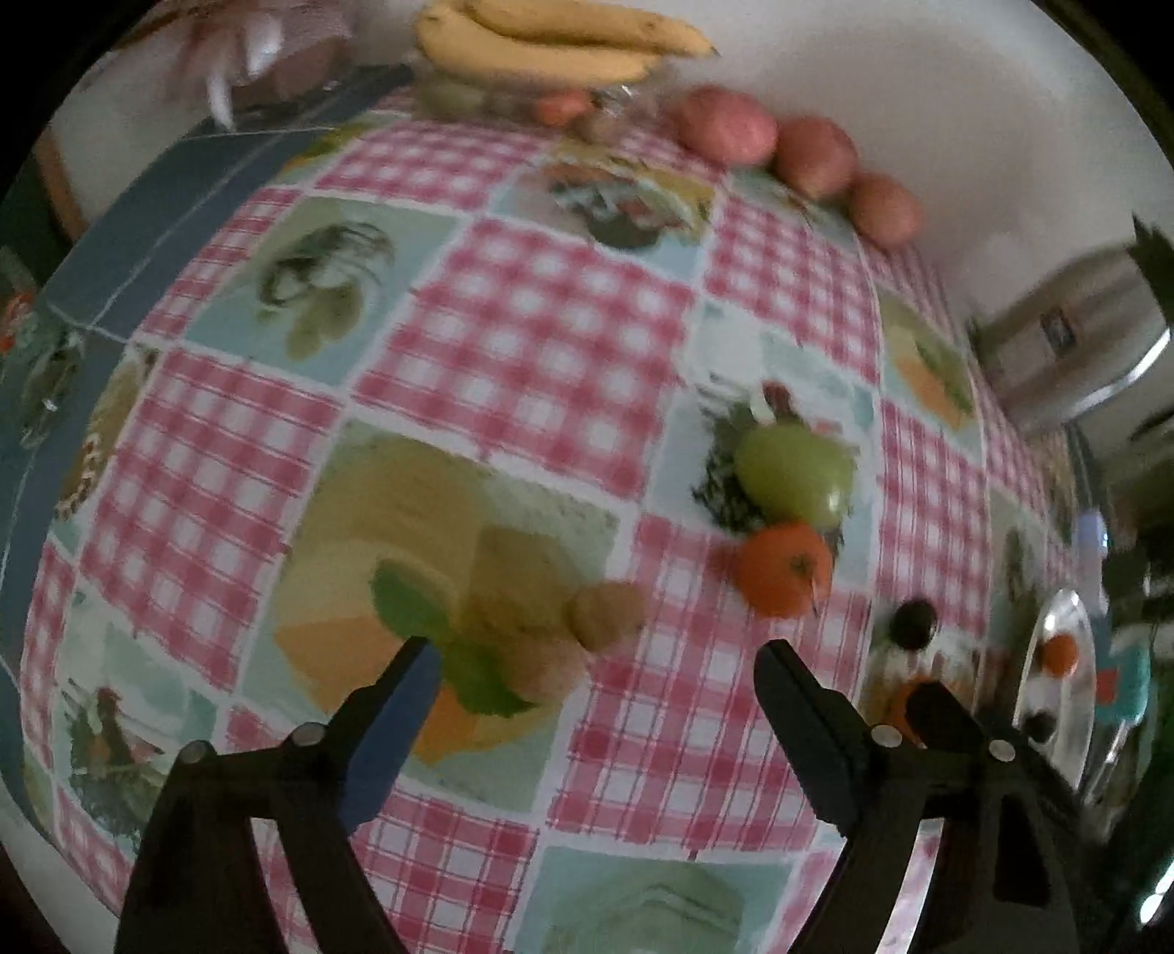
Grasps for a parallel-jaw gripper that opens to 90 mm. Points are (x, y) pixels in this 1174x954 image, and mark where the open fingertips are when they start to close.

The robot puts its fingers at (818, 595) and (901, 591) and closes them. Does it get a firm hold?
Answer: No

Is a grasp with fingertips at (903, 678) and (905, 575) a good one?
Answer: Yes

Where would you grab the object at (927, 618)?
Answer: [[900, 583], [900, 671]]

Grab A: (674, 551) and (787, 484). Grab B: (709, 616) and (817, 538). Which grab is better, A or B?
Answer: B

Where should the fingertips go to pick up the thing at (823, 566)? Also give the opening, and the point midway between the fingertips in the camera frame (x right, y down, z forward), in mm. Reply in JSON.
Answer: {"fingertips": [[751, 506], [784, 645]], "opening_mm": 57, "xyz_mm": [68, 23, 165]}

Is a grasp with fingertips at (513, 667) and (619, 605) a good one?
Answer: No

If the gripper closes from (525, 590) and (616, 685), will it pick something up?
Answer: Yes

